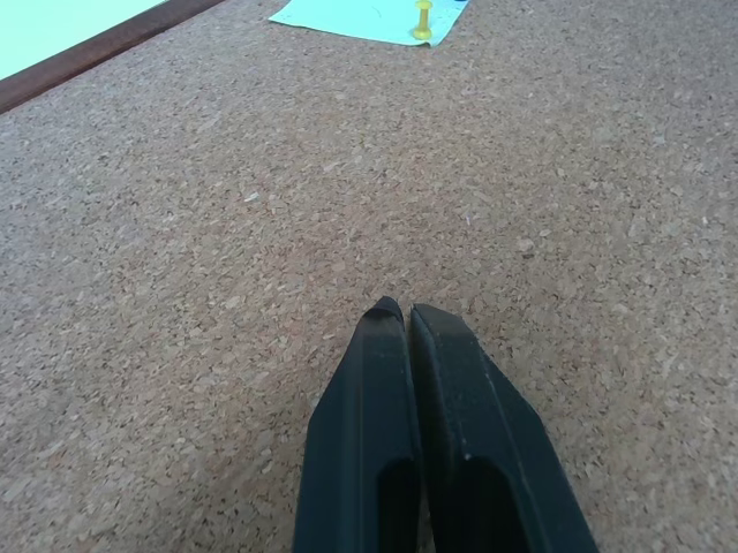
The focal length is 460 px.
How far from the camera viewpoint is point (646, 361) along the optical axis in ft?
0.332

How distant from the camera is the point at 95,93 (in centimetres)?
17.3

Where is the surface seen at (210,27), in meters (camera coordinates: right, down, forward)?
(-0.070, -0.113, 0.198)

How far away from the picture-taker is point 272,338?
11.0 centimetres

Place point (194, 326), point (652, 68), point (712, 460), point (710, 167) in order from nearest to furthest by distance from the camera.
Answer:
point (712, 460) → point (194, 326) → point (710, 167) → point (652, 68)

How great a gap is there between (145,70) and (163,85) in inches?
0.62

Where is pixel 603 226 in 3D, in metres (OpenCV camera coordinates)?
(0.064, -0.015, 0.122)

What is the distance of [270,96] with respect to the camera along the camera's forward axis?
16.5 cm

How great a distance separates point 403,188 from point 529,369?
0.207ft

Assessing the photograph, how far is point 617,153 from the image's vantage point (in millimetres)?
138

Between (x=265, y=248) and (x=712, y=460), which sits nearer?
(x=712, y=460)

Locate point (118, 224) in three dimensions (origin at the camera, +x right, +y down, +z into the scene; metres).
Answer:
(-0.075, -0.017, 0.134)

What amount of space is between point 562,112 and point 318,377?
0.119m

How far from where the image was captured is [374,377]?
0.230 ft

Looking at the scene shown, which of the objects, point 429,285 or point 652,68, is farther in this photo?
point 652,68

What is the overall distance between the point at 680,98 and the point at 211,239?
160 mm

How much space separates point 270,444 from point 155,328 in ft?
0.141

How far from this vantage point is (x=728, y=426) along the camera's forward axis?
93 millimetres

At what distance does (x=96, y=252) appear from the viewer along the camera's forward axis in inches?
5.03

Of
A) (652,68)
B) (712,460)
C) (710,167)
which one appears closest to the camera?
(712,460)

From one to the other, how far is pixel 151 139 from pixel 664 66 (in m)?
0.185

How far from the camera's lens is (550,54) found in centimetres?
17.0
